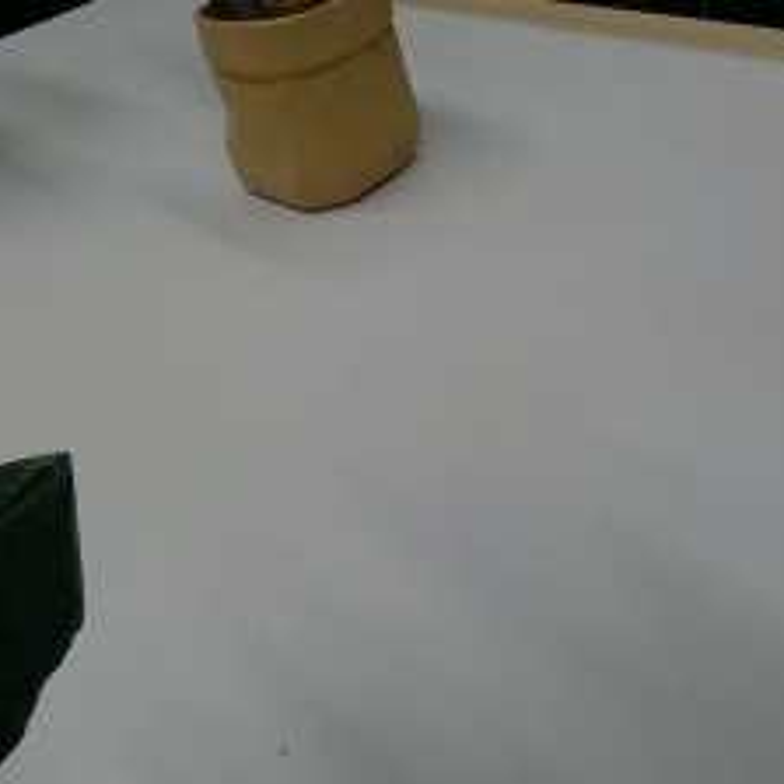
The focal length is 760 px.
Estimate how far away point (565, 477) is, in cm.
20.1
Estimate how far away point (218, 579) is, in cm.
19.6
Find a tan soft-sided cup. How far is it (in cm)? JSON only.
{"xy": [309, 64], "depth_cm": 28.1}
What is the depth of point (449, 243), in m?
0.292
